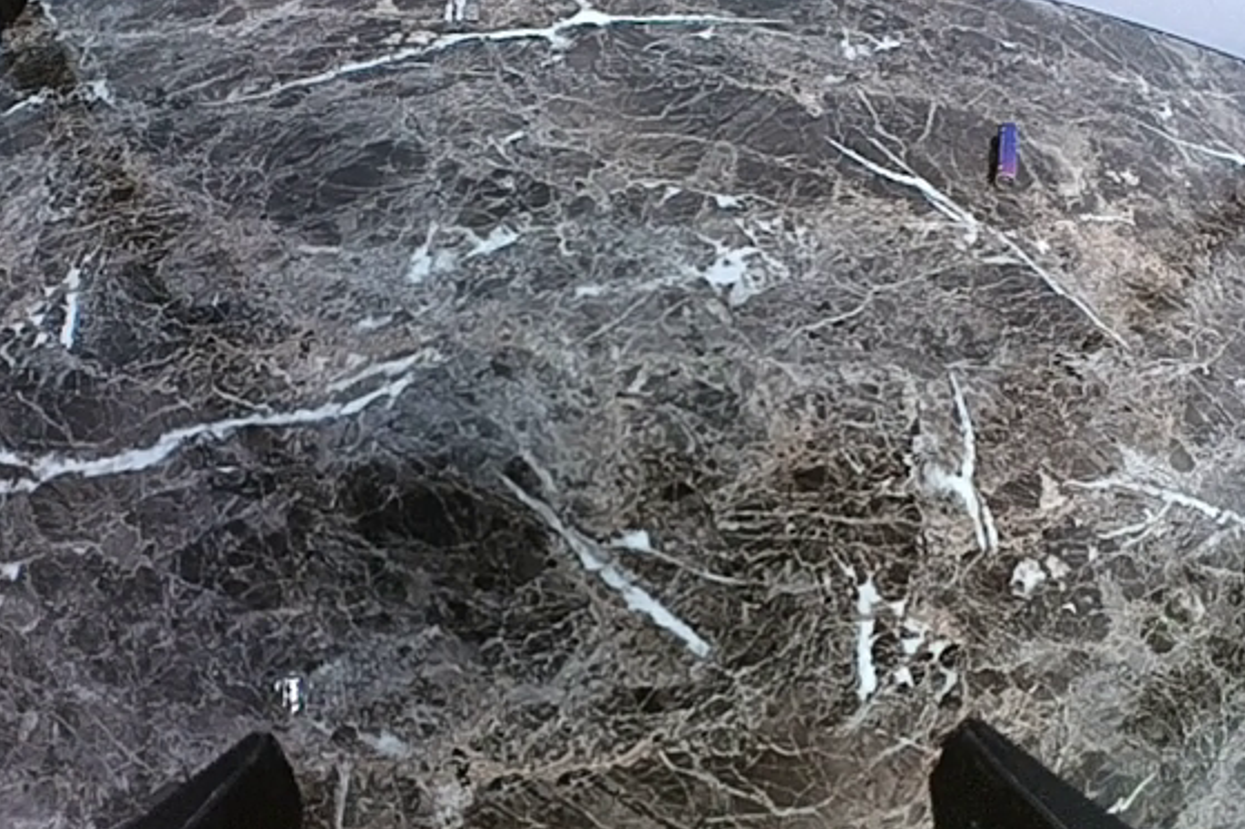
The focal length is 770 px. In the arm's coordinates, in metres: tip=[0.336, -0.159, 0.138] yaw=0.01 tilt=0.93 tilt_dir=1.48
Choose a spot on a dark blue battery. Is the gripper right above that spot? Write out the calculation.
Dark blue battery: at (1007, 139)
Spot straight below the gripper: (566, 770)
Offset right in the image ≈ 0.217 m
Offset up in the image ≈ 0.266 m
Image right, in the arm's axes = (cos(yaw), sin(yaw)) = (cos(0.01), sin(0.01)) = (1.000, 0.010)
Image up, in the arm's axes = (-sin(yaw), cos(yaw)) = (-0.010, 1.000)
Move = offset right × image right + offset up × image up = 0.217 × (1.000, 0.010) + 0.266 × (-0.010, 1.000) = (0.214, 0.268) m
New position = tip + move = (0.336, -0.159) + (0.214, 0.268) = (0.550, 0.109) m
Length of the move = √(0.214² + 0.268²) = 0.343 m
Lined up (within 0.02 m)? 0.343 ≥ 0.02, so no
